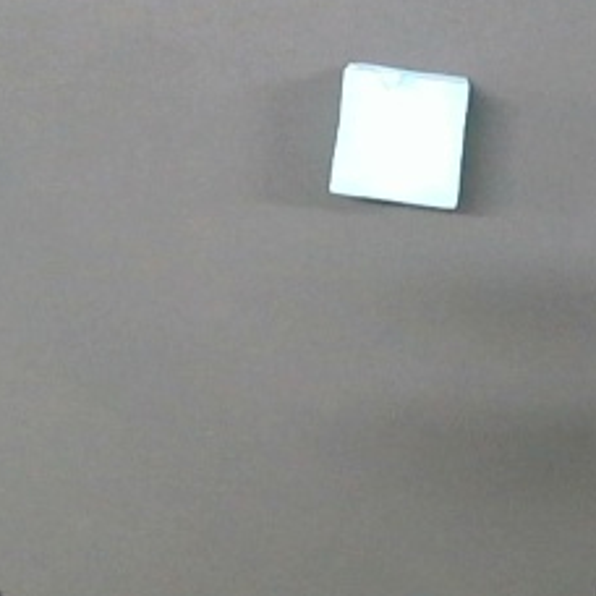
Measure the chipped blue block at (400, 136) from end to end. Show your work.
True span ≈ 6.4 cm
Edge pixels: (393, 199), (409, 72)
Apparent span = sqrt((409 - 393)^2 + (199 - 72)^2) = 128 px
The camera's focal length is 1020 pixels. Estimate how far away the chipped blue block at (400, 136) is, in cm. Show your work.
Distance from the camera = focal length * true span / apparent span = 1020 * 6.4 / 128 = 51.0 cm
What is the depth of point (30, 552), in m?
0.61
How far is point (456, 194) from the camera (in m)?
0.51
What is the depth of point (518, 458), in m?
0.57
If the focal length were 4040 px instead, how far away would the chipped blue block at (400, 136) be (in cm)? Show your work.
Distance from the camera = focal length * true span / apparent span = 4040 * 6.4 / 128 = 202.0 cm
